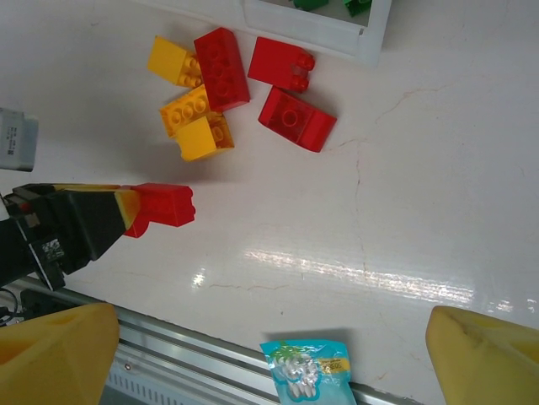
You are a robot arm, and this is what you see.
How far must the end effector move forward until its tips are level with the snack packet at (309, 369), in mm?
about 143 millimetres
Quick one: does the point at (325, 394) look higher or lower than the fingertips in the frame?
lower
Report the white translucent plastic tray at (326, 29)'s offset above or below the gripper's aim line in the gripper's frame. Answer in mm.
up: 76 millimetres
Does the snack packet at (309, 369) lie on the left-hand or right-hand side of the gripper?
right
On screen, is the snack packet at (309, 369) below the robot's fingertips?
yes
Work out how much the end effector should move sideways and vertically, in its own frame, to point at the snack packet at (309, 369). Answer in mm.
right: 37 millimetres, down: 214 millimetres
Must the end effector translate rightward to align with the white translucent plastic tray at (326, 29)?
yes
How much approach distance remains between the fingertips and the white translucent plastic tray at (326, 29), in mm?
about 186 millimetres
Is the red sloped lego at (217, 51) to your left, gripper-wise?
yes
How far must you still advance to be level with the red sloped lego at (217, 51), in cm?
about 24.6 centimetres
